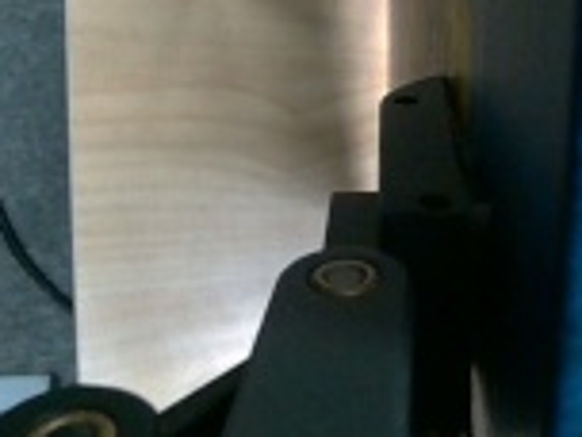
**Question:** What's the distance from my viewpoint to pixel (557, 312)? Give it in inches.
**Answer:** 2.4

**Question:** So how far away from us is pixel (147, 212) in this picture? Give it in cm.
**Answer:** 35.2

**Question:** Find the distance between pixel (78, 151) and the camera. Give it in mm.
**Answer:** 338

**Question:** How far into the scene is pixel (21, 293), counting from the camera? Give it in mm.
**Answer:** 1016

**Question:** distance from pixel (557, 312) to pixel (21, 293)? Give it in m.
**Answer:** 1.011

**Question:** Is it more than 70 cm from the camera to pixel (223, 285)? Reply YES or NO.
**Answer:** NO

